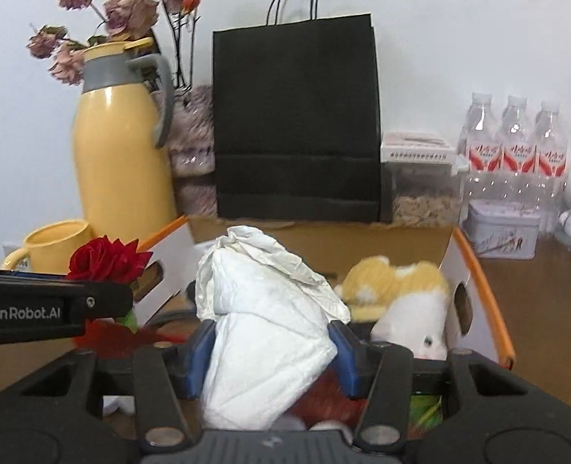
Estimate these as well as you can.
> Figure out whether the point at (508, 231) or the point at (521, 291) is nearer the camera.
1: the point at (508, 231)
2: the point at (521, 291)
2
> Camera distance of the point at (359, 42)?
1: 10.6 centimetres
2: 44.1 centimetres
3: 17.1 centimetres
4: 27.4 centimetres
2
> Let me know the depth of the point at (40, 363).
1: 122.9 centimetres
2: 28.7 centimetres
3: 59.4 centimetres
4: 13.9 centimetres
2
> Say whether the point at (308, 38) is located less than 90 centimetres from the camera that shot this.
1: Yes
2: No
1
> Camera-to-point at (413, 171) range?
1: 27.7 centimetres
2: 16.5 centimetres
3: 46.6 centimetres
3
